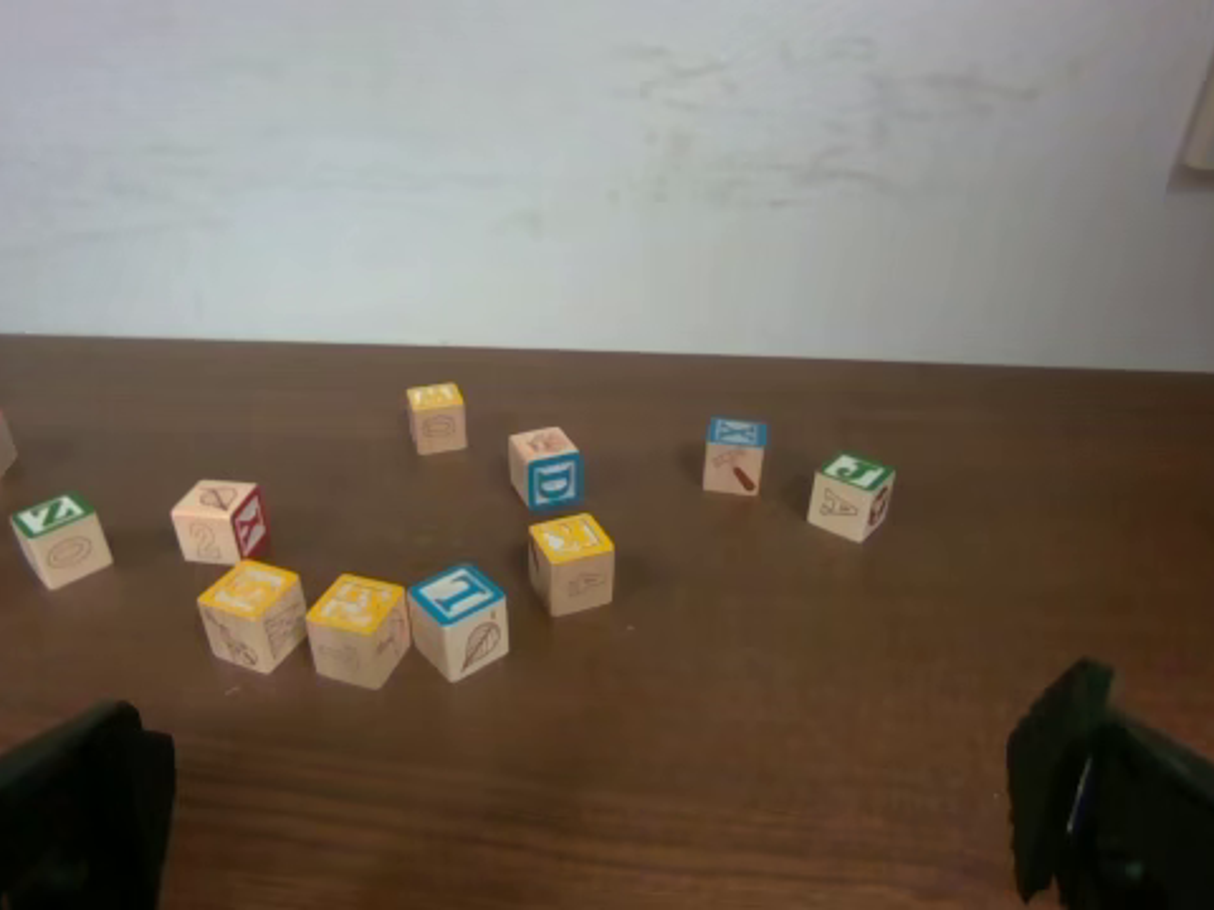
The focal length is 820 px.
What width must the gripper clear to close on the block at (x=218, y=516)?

About 0.043 m.

